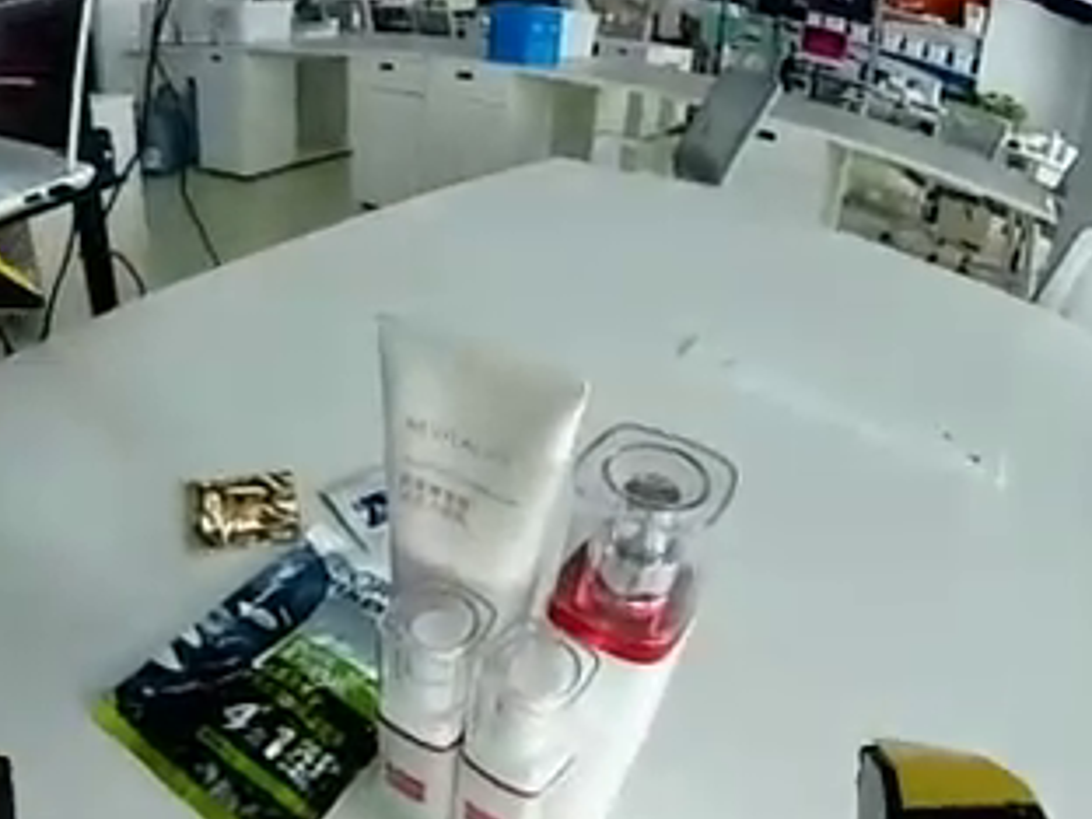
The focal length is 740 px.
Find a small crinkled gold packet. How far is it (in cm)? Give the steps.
Position in the image: (232, 505)
Opposite edges: (190, 517), (294, 504)
Span in the image = √((294 - 190)² + (517 - 504)²) = 105 px
Actual span ≈ 6.1 cm
Depth = focal length · actual span / span in the image = 740 · 6.1 / 105 = 43.0 cm
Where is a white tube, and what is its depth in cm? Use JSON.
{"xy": [484, 425], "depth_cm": 18.5}
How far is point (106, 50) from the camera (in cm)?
333.9
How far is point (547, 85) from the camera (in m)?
2.625
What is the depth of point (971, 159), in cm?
232.5
